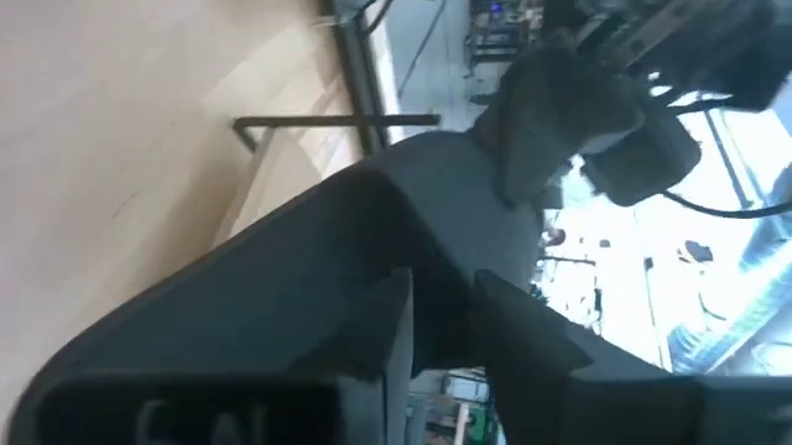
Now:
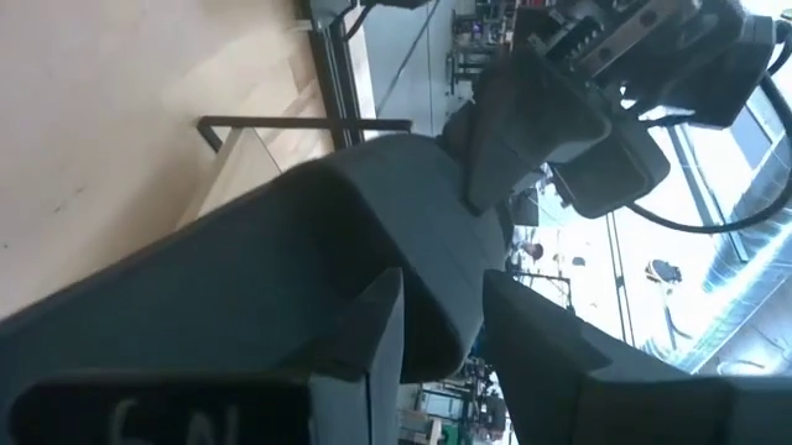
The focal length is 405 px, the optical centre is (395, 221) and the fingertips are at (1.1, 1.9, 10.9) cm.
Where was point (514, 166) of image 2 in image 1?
[546, 159]
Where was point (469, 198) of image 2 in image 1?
[504, 192]
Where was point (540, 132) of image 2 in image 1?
[571, 126]
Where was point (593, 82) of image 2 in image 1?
[625, 74]
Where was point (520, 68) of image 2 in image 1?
[549, 64]
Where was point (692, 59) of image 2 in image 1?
[727, 46]
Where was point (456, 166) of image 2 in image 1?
[490, 162]
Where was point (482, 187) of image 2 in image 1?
[516, 181]
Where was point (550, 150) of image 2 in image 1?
[582, 142]
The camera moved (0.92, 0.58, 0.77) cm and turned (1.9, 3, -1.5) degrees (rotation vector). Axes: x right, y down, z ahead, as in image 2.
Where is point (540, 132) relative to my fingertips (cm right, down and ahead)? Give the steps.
Same point in image 1: (571, 126)
Lens distortion: small
With the camera's turn undone = (571, 126) rotated by (-1.9, -3, 1.5) degrees = (547, 146)
Disparity in y = 146 - 132 = 14 px
Pixels from centre = 146 - 221 = -75 px
Depth = (focal length · move down - pixels from centre · move ahead) / disparity = (405 · 0.58 - (-75) · 0.77) / 14 = (234.9 - (-57.75)) / 14 = 292.65 / 14 = 20.9 cm
Right of the camera = (x - centre x) · depth / focal length = (540 - 395) · 20.9 / 405 = 7.5 cm
Down from the camera = (y - centre y) · depth / focal length = (132 - 221) · 20.9 / 405 = -4.6 cm
Offset = (right, down, depth) - fingertips = (7.5, -4.6, 20.9) - (1.1, 1.9, 10.9) = (6.4, -6.5, 10.0) cm
If I closed now, would that point be between the fingertips? no
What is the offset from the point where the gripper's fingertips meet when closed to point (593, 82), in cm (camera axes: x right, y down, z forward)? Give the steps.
Same point in image 1: (625, 74)
Lens distortion: small
With the camera's turn undone = (625, 74) rotated by (-1.9, -3, 1.5) degrees = (599, 98)
Disparity in y = 98 - 82 = 16 px
Pixels from centre = 98 - 221 = -123 px
Depth = (focal length · move down - pixels from centre · move ahead) / disparity = (405 · 0.58 - (-123) · 0.77) / 16 = (234.9 - (-94.71)) / 16 = 329.61 / 16 = 20.6 cm
Right of the camera = (x - centre x) · depth / focal length = (593 - 395) · 20.6 / 405 = 10.1 cm
Down from the camera = (y - centre y) · depth / focal length = (82 - 221) · 20.6 / 405 = -7.1 cm
Offset = (right, down, depth) - fingertips = (10.1, -7.1, 20.6) - (1.1, 1.9, 10.9) = (9.0, -9.0, 9.7) cm
If I closed now, would that point be between the fingertips? no
